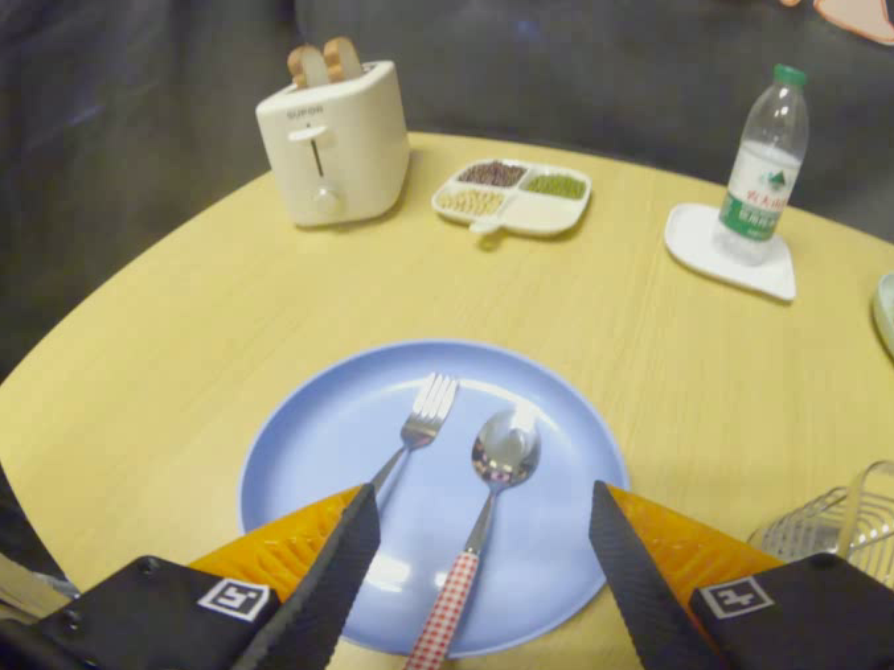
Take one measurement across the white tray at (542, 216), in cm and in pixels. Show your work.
Actual size ≈ 16.9 cm
Opposite edges: (434, 195), (589, 199)
Apparent size = sqrt((589 - 434)^2 + (199 - 195)^2) = 155 px
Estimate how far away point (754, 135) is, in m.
0.297
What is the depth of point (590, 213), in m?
0.450
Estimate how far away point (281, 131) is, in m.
0.344
